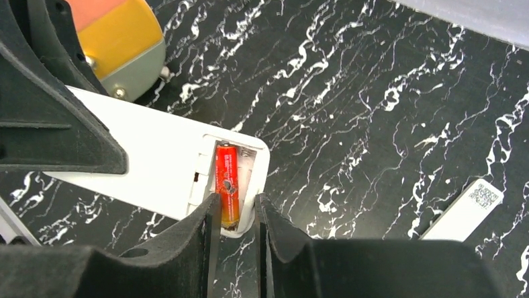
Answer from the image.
how much left or right till im lined up with the white remote
I need it in inches. Digits only. Use signs: + is right.
11.6

How much more forward travel do the fingers need to be level with the white remote? I need it in inches. Digits only.
4.4

How far forward must the end effector still travel before its fingertips come level with the battery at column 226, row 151? I need it in inches. Digits only.
0.6

